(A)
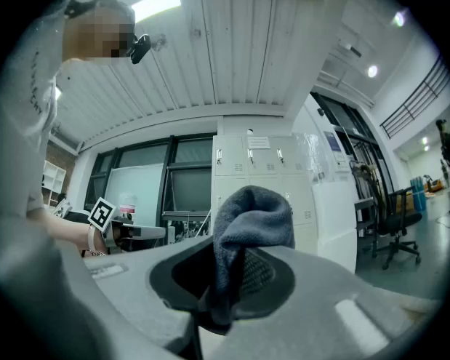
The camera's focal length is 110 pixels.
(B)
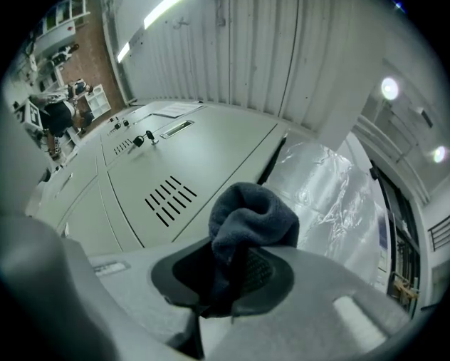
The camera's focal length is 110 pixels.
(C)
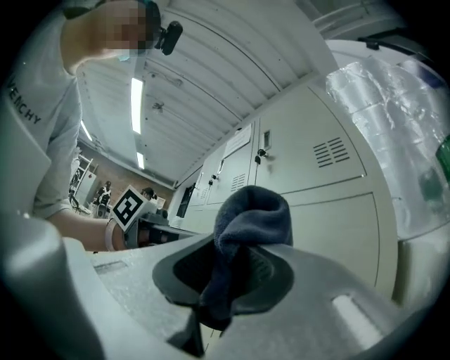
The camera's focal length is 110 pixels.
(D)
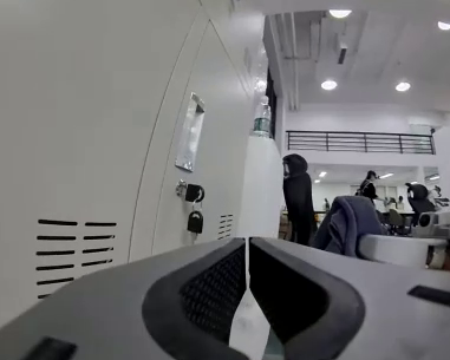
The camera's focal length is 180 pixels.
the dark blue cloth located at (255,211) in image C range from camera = 8 cm
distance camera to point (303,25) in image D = 305 cm
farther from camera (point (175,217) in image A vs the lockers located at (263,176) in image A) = point (175,217) in image A
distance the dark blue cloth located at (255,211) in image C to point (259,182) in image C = 24 cm
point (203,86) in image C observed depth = 121 cm
